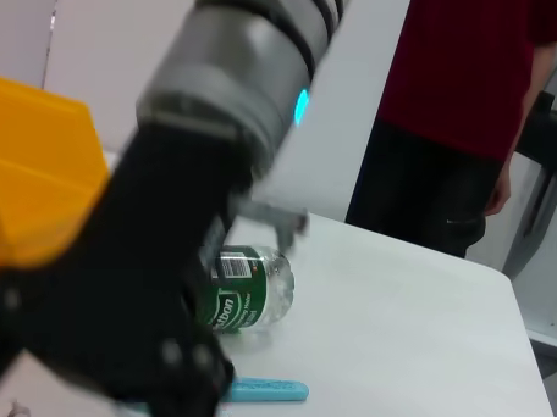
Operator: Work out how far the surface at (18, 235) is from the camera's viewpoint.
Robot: Around 45.0 cm
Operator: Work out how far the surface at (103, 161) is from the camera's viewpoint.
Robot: Around 56.1 cm
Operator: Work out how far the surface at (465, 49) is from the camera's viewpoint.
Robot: Around 139.1 cm
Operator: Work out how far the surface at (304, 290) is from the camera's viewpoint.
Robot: Around 64.2 cm
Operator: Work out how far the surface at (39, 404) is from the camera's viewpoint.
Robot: Around 39.6 cm
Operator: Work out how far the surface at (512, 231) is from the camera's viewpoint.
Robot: Around 214.2 cm
